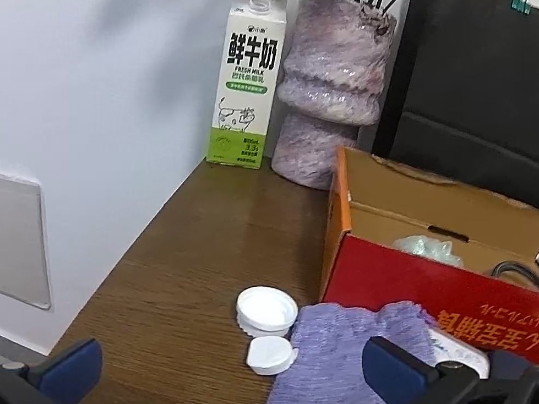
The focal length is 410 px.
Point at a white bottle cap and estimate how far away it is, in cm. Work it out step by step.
Pixel: (271, 353)
Opposite edges: (248, 351), (294, 360)
Span in the image = sqrt((294 - 248)**2 + (360 - 351)**2) = 47 px
Actual span ~ 2.9 cm
Depth = focal length * actual span / span in the image = 410 * 2.9 / 47 = 25.3 cm
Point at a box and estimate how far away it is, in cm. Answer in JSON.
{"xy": [256, 21], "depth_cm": 44.9}
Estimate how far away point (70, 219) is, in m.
0.782
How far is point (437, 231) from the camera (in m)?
0.470
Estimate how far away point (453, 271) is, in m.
0.251
